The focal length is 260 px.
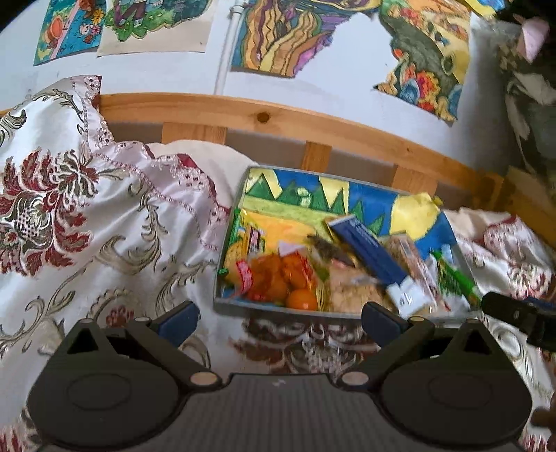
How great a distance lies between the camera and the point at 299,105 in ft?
1.47

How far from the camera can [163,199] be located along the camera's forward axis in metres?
0.31

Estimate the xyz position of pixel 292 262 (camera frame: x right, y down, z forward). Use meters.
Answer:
(0.014, 0.023, 0.284)

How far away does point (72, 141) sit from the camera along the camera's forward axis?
0.23 meters

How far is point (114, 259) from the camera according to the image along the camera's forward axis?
207 millimetres

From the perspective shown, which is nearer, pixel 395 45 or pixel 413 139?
pixel 395 45

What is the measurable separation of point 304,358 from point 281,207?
23.3cm

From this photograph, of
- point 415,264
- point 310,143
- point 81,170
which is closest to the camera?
point 81,170

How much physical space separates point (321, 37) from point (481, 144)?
1.588 feet

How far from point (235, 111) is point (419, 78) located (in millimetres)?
407

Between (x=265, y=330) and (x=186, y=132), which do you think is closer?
(x=265, y=330)

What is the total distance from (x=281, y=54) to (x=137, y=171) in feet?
1.11

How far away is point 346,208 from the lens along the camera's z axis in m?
0.41

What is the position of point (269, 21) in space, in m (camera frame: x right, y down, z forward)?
(-0.020, -0.415, 0.354)

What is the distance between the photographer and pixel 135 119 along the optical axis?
37.4cm

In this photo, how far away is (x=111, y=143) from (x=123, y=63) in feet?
0.71

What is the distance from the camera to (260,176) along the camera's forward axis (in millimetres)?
408

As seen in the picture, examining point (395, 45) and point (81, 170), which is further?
point (395, 45)

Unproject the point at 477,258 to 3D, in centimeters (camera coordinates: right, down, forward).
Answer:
(32.5, 2.8, 33.2)

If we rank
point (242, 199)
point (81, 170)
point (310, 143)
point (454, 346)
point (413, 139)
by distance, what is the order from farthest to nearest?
point (413, 139)
point (310, 143)
point (242, 199)
point (81, 170)
point (454, 346)

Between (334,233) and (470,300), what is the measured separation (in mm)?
217

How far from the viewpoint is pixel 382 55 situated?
1.300 ft

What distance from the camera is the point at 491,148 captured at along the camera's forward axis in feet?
1.61
